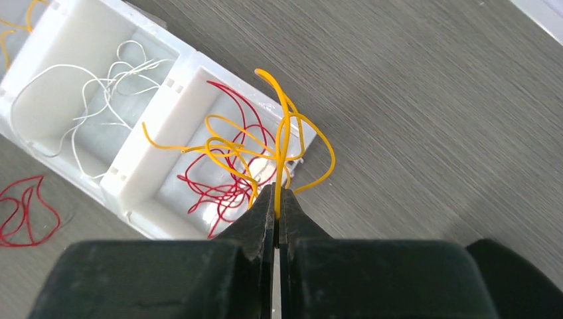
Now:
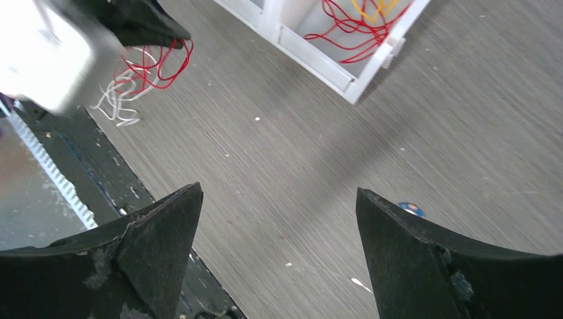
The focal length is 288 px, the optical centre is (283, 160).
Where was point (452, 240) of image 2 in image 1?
on the gripper
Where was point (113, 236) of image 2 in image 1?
on the gripper
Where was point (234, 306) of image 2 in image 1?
out of view
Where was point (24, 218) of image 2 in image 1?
out of view
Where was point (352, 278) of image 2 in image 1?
out of view
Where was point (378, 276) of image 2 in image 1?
on the gripper
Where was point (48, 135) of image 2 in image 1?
out of view
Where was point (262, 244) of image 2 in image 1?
out of view
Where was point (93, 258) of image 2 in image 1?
on the gripper
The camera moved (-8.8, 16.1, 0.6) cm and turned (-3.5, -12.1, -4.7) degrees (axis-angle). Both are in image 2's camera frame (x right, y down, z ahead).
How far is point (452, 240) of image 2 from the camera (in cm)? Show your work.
In image 1: it moves with the camera, so can't triangulate
Estimated depth ≈ 7.9 cm
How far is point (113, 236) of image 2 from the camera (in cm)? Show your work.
In image 1: it moves with the camera, so can't triangulate
Estimated depth ≈ 8.0 cm
